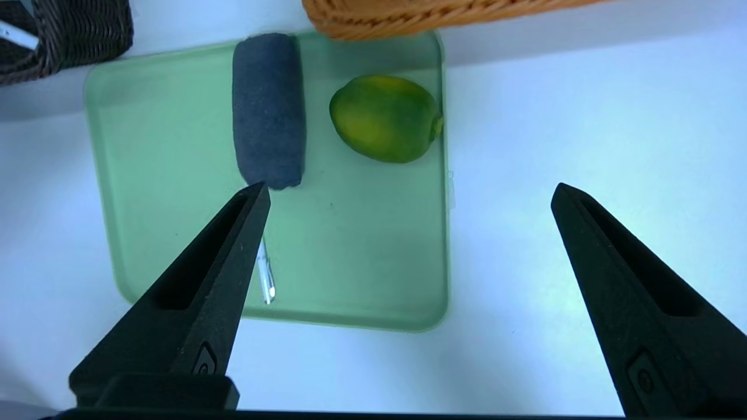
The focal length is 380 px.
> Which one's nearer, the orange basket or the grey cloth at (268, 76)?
orange basket
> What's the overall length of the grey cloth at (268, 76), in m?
0.121
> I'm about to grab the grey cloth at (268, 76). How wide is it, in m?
0.058
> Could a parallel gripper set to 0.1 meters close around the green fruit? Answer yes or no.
Yes.
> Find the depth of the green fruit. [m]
0.264
